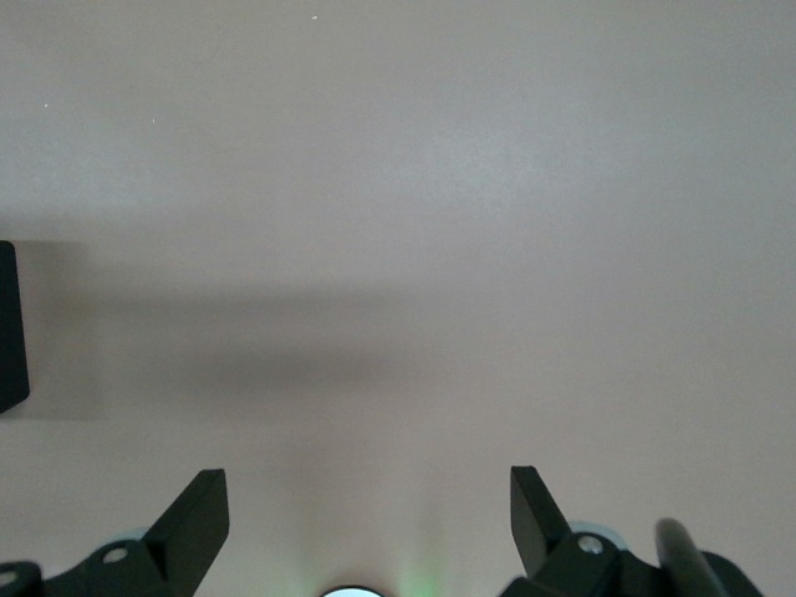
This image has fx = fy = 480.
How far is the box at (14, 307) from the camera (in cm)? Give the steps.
Actual span ≈ 21.3 cm
Endpoints: (14, 249), (14, 406)
Span in pixels = 406 - 249 = 157 px
Depth = focal length * actual span / span in pixels = 480 * 21.3 / 157 = 65.1 cm
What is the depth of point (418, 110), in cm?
59.9
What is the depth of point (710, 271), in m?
0.621
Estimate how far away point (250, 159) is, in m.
0.616
